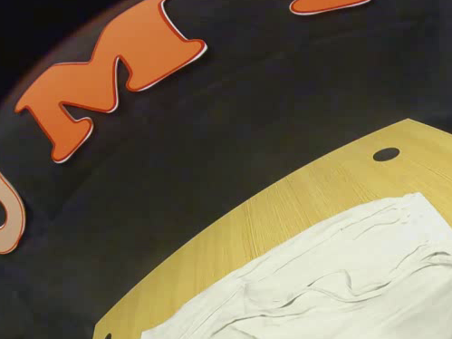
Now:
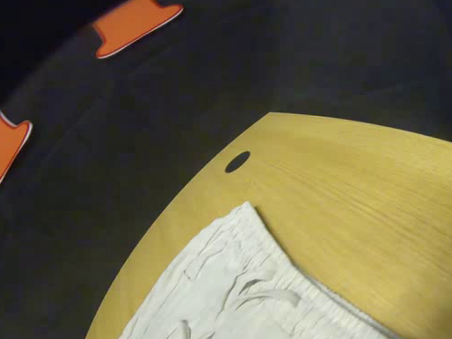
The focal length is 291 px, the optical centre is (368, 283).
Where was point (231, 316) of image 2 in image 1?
[411, 274]
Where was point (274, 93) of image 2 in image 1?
[420, 104]
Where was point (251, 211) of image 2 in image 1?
[424, 200]
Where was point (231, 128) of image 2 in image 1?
[376, 122]
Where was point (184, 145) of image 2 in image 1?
[334, 122]
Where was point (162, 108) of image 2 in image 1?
[328, 82]
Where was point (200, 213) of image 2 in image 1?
[352, 187]
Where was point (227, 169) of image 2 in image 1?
[376, 158]
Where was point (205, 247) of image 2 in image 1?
[371, 216]
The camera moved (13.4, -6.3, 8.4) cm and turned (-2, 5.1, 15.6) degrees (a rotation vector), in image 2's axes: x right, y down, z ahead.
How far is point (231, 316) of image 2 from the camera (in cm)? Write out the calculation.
In image 1: (411, 274)
Lens distortion: too large to triangulate
Estimated depth ≈ 23.5 cm
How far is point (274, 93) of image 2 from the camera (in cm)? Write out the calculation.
In image 1: (420, 104)
Lens distortion: too large to triangulate
Estimated depth ≈ 47.0 cm
